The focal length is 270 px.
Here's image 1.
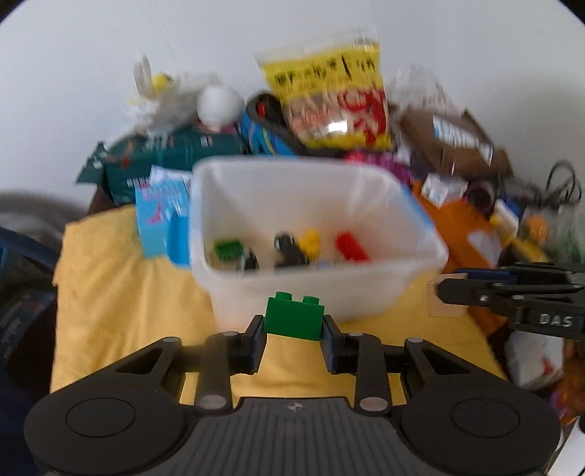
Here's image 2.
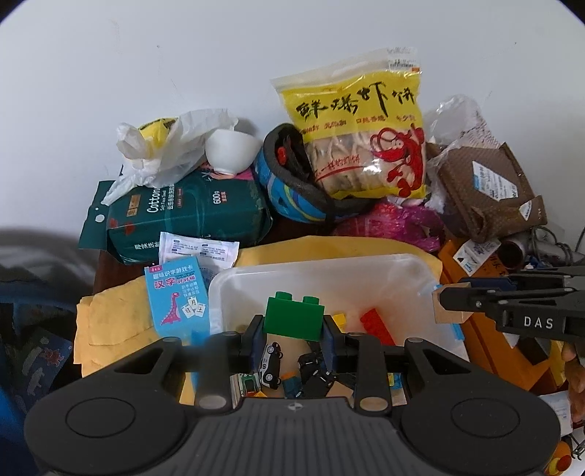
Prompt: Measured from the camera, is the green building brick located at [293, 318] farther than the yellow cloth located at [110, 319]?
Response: No.

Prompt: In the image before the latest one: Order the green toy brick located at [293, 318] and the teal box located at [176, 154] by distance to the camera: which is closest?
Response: Should be the green toy brick.

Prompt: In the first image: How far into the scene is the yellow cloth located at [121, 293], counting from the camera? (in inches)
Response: Somewhere near 11.6 in.

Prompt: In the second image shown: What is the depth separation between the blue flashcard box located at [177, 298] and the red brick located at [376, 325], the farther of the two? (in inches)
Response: 2.7 in, approximately.

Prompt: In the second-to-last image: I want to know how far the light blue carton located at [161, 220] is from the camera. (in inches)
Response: Looks like 12.9 in.

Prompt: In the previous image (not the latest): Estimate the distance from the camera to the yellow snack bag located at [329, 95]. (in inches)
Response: Roughly 18.4 in from the viewpoint.

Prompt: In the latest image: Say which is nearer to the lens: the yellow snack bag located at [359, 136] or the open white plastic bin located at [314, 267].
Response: The closer one is the open white plastic bin.

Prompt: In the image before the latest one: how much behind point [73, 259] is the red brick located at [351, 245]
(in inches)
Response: I'd say 5.1 in.

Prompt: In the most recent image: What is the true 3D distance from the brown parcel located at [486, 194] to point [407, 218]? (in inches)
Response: They're about 6.5 in apart.

